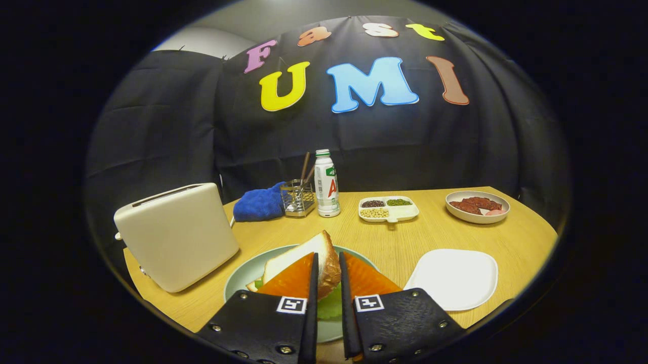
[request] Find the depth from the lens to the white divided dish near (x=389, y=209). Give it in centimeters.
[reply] ~42.1 centimeters
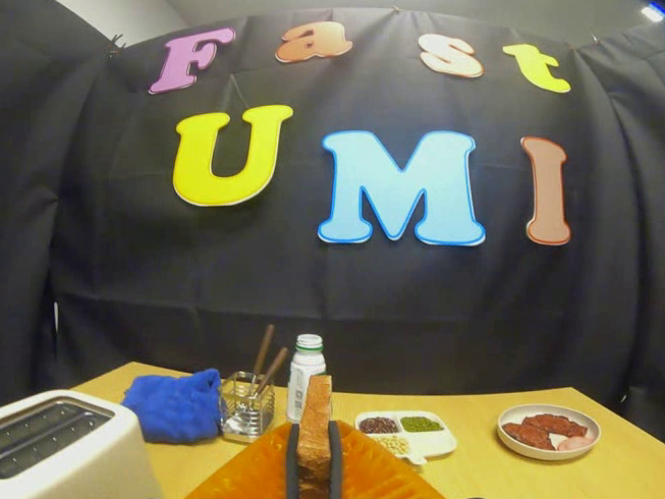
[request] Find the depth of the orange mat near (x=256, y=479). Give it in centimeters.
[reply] ~8.0 centimeters
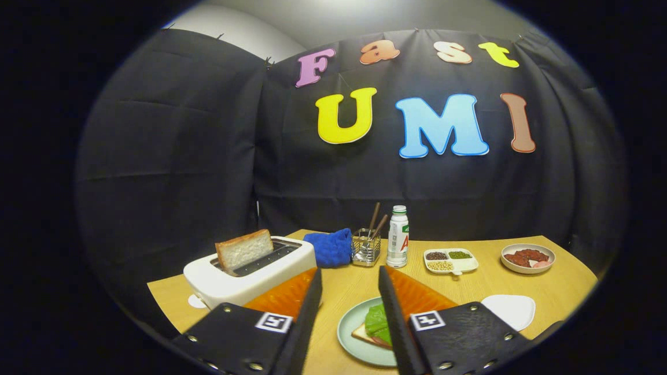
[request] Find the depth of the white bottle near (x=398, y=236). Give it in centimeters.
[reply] ~47.5 centimeters
